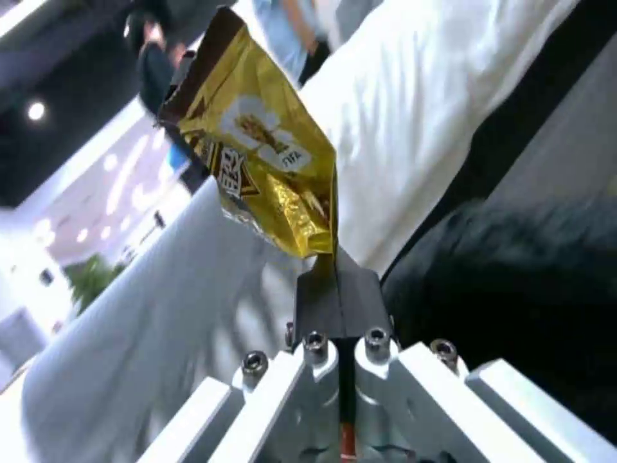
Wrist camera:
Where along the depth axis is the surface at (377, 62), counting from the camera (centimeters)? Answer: 53.8 cm.
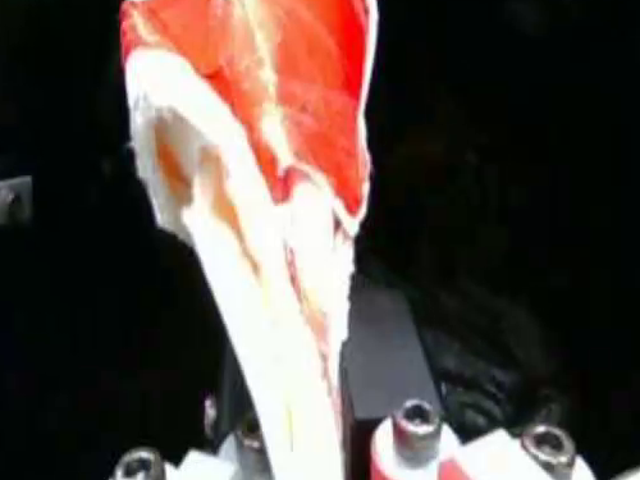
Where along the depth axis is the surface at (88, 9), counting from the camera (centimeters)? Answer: 17.8 cm.
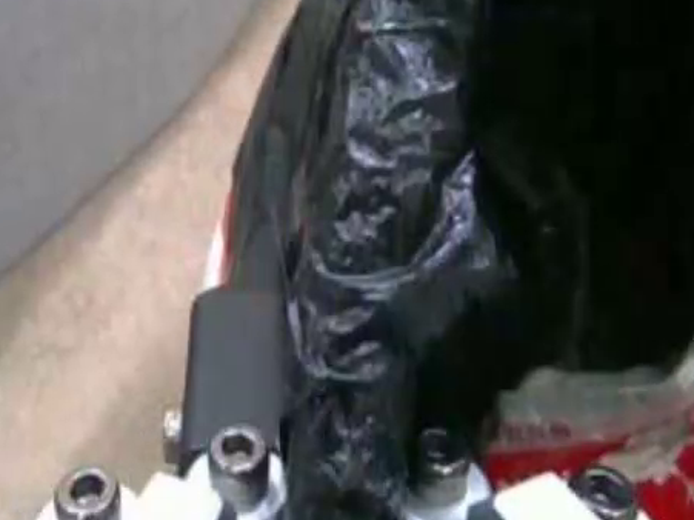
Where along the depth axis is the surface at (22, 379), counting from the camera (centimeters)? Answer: 50.0 cm.
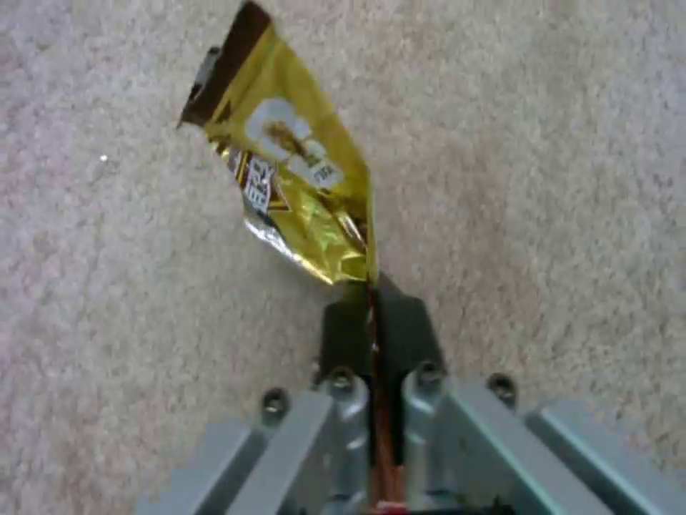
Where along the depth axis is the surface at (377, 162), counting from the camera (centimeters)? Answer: 15.3 cm.
